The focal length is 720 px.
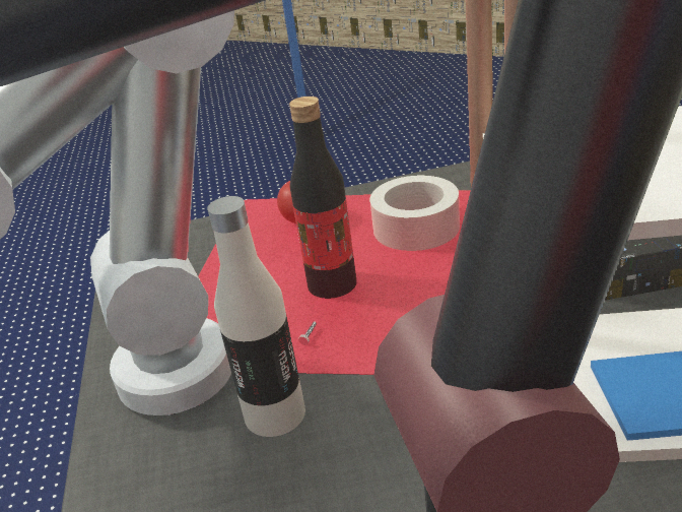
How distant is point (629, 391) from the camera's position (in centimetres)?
63.5

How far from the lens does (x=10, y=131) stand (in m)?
0.559

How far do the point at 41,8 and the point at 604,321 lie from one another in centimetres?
60.7

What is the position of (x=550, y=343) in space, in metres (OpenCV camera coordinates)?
(0.097, 0.041, 0.338)

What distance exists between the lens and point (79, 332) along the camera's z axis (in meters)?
2.038

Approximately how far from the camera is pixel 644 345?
69.3 centimetres

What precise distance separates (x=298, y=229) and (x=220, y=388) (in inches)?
7.87

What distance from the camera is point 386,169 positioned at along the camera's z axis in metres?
2.684

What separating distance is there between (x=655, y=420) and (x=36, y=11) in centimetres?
55.0

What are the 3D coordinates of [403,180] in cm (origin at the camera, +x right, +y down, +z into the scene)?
(8.3, -10.1, 96.3)

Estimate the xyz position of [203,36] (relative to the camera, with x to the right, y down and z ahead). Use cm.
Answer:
(-10.8, -17.2, 55.6)

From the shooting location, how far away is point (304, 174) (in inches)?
30.00

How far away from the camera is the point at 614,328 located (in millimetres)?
718

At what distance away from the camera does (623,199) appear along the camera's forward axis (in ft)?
1.007

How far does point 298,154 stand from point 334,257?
0.125 m

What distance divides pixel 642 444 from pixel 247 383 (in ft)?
1.090

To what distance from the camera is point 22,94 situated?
1.815 ft

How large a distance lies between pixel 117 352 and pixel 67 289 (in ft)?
5.365
